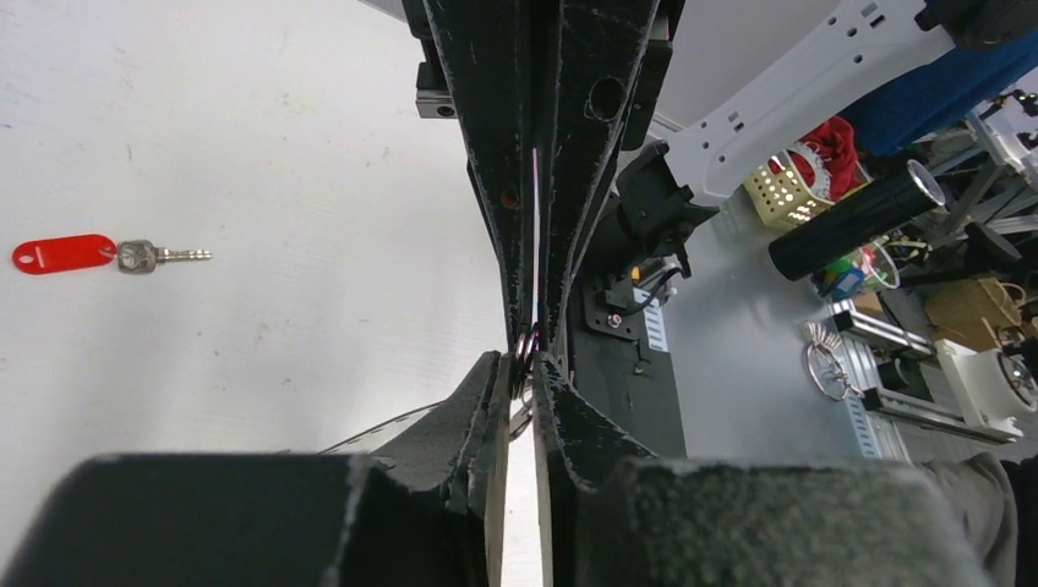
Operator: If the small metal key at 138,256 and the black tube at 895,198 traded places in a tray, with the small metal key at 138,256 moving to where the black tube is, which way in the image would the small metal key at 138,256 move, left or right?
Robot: right
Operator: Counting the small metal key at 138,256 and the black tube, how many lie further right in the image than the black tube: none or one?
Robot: none
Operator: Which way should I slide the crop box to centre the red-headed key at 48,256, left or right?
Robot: left
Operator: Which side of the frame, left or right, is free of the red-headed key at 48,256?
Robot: right
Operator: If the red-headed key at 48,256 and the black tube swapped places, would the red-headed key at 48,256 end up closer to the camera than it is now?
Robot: no
